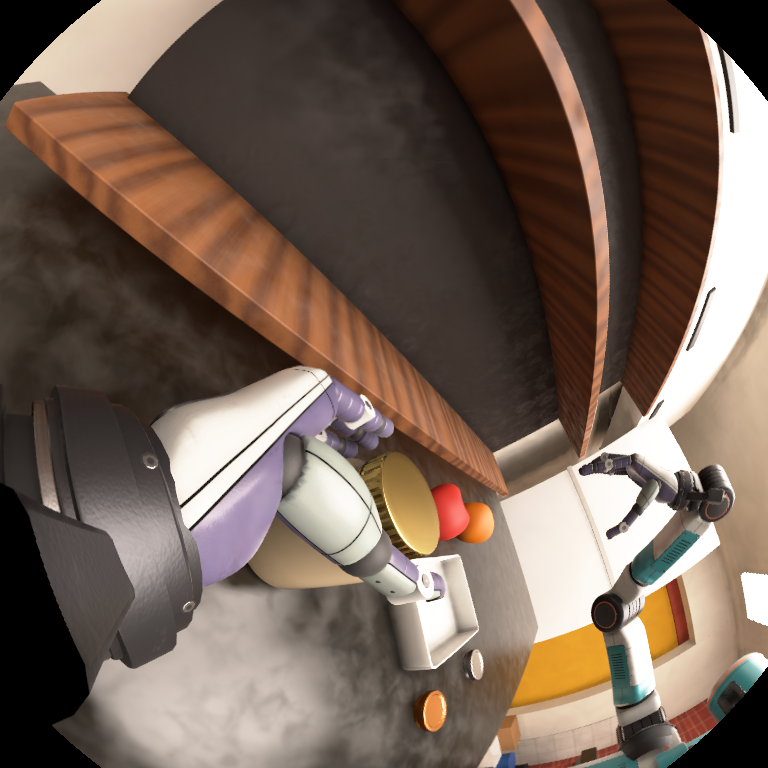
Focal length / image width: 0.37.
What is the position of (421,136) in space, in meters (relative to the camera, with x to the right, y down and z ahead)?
(0.047, -0.308, 0.262)

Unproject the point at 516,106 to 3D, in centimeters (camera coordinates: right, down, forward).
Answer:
(12.8, -26.7, 16.2)

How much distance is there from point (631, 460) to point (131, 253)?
678 mm

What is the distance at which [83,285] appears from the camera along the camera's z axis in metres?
0.13

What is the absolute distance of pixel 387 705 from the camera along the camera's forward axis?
0.16 m

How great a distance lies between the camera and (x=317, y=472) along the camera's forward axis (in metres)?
0.08

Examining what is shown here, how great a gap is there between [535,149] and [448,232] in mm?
192

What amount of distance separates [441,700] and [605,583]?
110.3 centimetres

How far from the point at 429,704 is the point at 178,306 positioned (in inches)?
20.15

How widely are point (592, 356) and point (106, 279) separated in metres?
0.63

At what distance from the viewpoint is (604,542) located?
0.83 m

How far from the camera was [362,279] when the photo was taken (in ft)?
1.37

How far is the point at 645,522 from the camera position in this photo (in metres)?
0.75

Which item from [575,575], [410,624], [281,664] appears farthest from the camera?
[575,575]

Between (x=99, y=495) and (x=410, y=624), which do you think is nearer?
(x=99, y=495)

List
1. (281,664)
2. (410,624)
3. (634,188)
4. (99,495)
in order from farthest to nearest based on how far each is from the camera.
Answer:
(634,188), (410,624), (281,664), (99,495)

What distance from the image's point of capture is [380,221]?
0.35 m

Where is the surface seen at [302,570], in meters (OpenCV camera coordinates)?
(-0.051, 0.116, 0.147)

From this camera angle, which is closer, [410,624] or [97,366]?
[97,366]

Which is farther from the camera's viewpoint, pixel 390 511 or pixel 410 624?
pixel 410 624

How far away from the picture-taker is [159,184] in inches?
5.96

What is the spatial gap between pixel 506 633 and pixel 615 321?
872 mm

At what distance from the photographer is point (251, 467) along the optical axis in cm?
6.0
